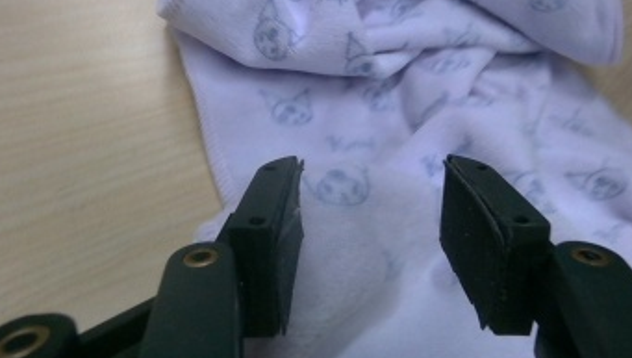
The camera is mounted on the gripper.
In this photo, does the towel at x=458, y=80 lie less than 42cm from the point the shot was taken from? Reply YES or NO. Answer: YES
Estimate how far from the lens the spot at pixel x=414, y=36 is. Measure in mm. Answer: 230mm
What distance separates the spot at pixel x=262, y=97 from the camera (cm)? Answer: 20.5cm
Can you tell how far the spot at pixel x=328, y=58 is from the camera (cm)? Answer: 20.4cm
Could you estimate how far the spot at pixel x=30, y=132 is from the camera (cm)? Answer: 17.0cm
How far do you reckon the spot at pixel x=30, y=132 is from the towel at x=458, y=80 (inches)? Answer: 8.3in
